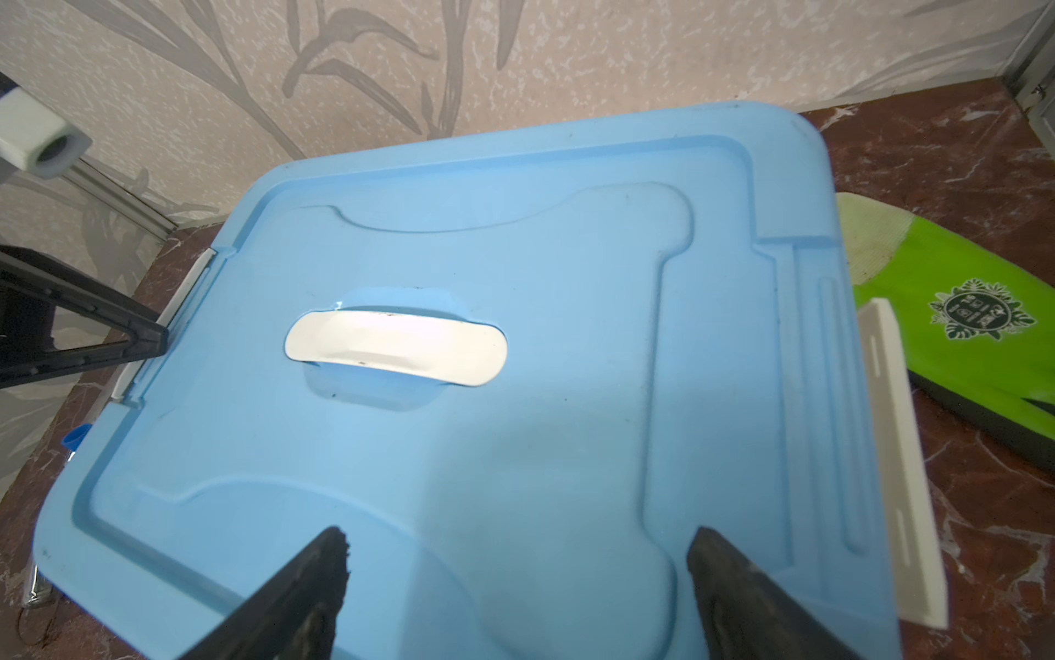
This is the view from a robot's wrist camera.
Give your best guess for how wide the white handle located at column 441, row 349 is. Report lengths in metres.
about 0.024 metres
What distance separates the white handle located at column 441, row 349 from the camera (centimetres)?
about 14.9 centimetres
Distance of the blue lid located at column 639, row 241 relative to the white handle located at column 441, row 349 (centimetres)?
about 8.7 centimetres
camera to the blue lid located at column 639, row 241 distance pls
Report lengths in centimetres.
about 14.5 centimetres
